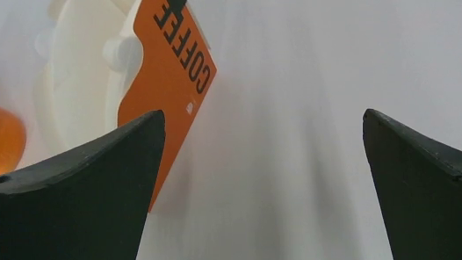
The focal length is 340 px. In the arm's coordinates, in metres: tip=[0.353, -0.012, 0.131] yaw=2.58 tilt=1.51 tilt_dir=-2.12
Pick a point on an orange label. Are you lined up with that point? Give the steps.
Orange label: at (174, 79)
Spot straight below the gripper: (284, 196)
Gap right in the image ≈ -0.070 m
Gap up in the image ≈ 0.066 m
Image right, in the arm's axes = (cos(yaw), sin(yaw)) = (cos(2.58), sin(2.58)) = (-0.846, 0.533)
Image up, in the arm's axes = (-sin(yaw), cos(yaw)) = (-0.533, -0.846)
Move = gap right * image right + gap up * image up = -0.070 * (-0.846, 0.533) + 0.066 * (-0.533, -0.846) = (0.024, -0.093) m
Target = tip + move = (0.353, -0.012) + (0.024, -0.093) = (0.377, -0.105) m
Length of the move = sqrt(0.024^2 + (-0.093)^2) = 0.096 m
Lined up (within 0.02 m)? 0.096 >= 0.02, so no
